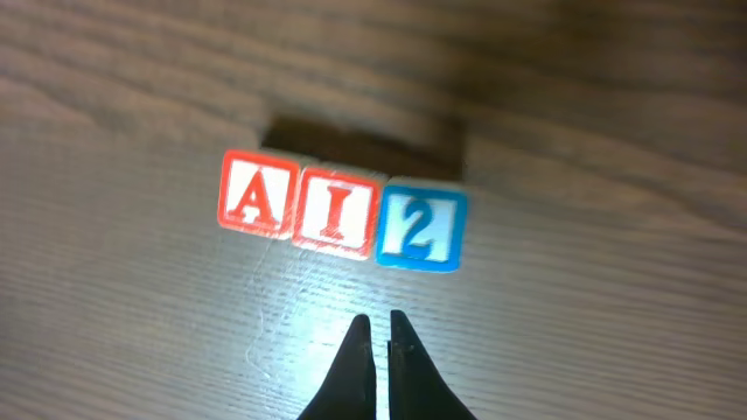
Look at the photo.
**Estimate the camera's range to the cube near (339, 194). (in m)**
0.136 m

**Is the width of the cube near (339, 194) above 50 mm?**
Nope

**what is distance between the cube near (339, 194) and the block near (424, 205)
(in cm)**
3.0 cm

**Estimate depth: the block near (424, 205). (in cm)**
13.2 cm

